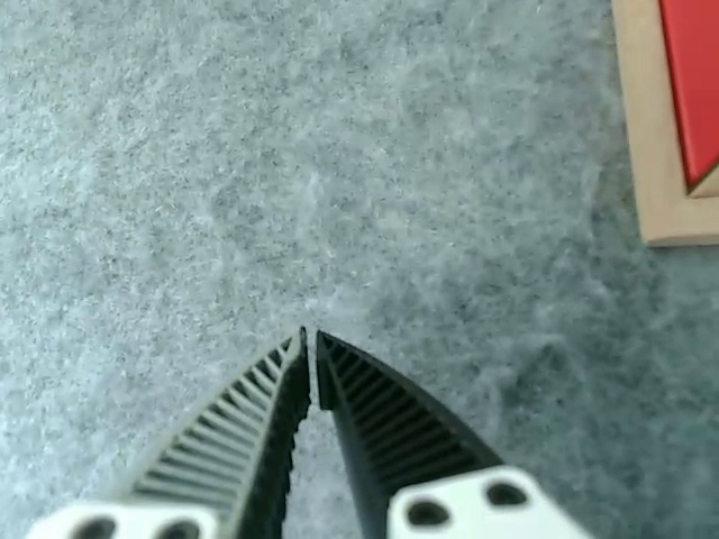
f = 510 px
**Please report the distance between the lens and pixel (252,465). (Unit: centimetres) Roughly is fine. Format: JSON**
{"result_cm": 8}

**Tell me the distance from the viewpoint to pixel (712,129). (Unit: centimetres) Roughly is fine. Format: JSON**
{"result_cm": 13}

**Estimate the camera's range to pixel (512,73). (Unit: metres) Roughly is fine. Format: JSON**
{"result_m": 0.15}

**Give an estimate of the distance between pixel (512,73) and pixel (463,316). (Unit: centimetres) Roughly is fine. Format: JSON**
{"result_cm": 7}

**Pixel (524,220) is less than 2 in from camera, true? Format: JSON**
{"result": false}

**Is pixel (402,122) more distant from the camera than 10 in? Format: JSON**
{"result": false}

